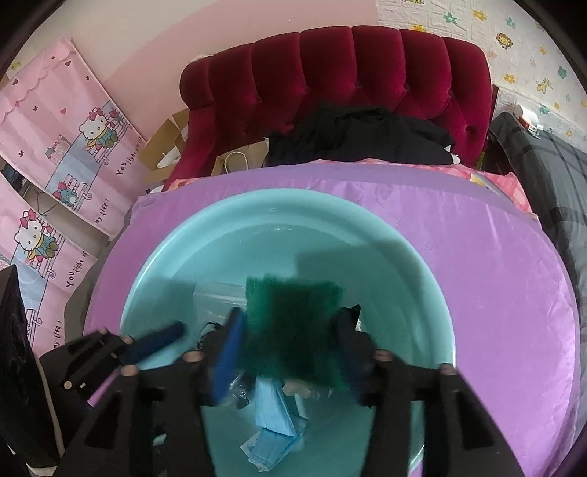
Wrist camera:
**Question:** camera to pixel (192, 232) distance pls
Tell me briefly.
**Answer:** The depth of pixel (192, 232) is 0.195 m.

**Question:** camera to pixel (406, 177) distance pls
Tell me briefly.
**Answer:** The depth of pixel (406, 177) is 0.261 m.

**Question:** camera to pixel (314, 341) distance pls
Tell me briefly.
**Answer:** The depth of pixel (314, 341) is 0.122 m.

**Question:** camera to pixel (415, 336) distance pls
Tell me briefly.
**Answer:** The depth of pixel (415, 336) is 0.124 m.

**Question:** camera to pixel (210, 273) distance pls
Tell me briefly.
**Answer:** The depth of pixel (210, 273) is 0.221 m.

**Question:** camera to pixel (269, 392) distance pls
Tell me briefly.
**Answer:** The depth of pixel (269, 392) is 0.165 m.

